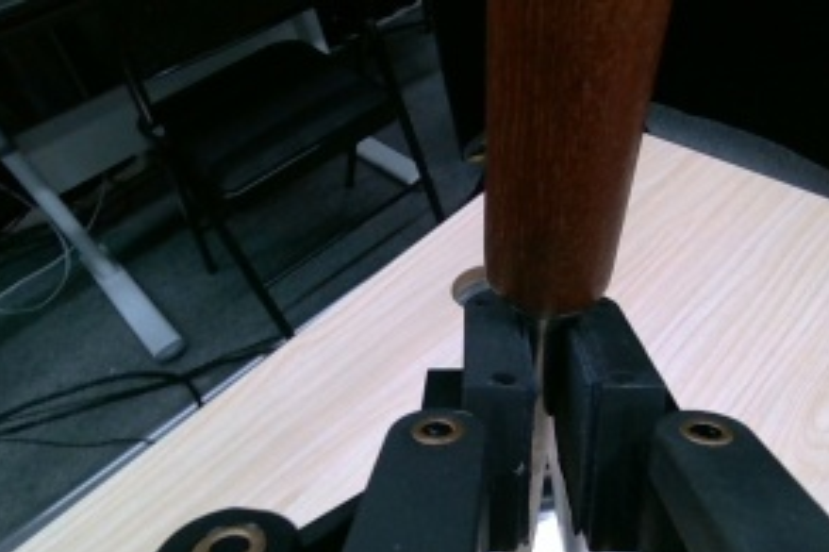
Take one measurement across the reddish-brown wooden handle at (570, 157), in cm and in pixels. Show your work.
True span ≈ 2.0 cm
Endpoints: (489, 157), (636, 158)
Apparent span = √((636 - 489)² + (158 - 157)²) = 147 px
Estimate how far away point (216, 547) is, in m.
0.061
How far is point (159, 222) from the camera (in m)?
1.757
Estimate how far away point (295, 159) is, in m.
1.096
